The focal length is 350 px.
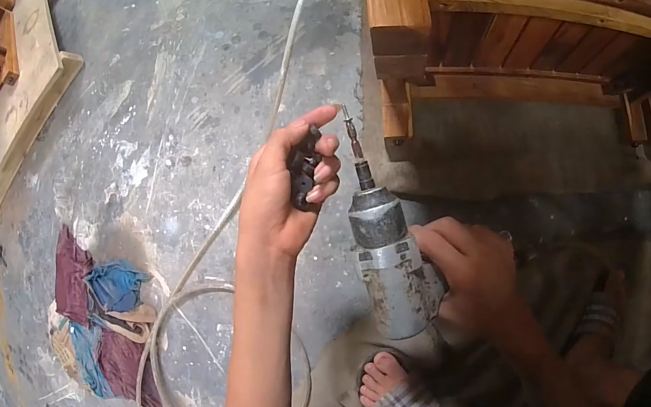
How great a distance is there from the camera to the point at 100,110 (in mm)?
695

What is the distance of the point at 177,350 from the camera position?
607 millimetres

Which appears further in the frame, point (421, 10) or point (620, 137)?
point (620, 137)

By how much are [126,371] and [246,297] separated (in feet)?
1.894

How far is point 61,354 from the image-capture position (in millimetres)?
672

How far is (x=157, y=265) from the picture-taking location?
2.057 ft

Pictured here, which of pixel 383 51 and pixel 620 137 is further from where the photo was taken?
pixel 620 137

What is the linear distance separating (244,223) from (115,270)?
0.550 metres

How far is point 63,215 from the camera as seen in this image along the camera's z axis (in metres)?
0.701

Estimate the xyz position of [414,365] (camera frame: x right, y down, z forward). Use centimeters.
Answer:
(14.2, 25.8, 50.3)

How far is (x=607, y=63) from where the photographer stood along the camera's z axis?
40.6cm

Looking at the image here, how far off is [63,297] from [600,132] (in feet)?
4.003

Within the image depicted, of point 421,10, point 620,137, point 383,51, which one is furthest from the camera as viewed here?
point 620,137

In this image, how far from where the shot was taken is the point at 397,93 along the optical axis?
0.512 meters

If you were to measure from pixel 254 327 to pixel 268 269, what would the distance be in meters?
0.058

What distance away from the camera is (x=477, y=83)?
50.8cm

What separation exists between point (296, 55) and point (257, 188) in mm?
417

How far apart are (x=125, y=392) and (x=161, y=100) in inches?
25.79

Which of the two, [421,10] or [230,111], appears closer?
[421,10]

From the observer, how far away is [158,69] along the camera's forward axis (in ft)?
2.189

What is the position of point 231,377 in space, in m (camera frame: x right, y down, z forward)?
(-0.091, 0.169, 0.302)

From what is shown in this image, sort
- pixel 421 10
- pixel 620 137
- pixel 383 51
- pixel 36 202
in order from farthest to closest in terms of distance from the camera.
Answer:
pixel 36 202
pixel 620 137
pixel 383 51
pixel 421 10

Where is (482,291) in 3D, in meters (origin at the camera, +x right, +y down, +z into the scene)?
(0.128, 0.072, 0.260)
